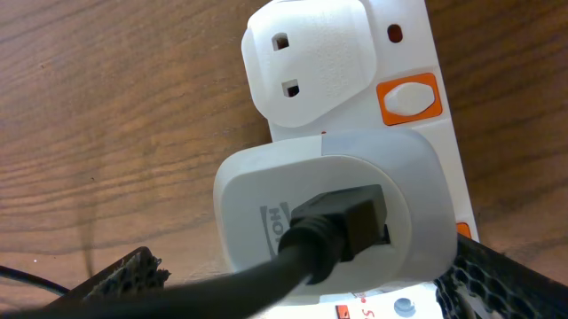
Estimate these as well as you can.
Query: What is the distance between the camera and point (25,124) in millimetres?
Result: Around 193 mm.
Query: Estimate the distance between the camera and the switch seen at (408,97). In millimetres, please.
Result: Around 100 mm.
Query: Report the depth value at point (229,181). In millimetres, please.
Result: Around 86 mm.
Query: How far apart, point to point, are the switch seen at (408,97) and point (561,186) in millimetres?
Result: Around 70 mm.
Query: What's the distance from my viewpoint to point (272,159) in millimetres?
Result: Around 82 mm.
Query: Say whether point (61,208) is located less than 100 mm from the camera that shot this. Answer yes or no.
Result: No.
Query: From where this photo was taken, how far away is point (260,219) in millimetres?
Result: Around 83 mm.
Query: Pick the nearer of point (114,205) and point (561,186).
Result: Point (561,186).
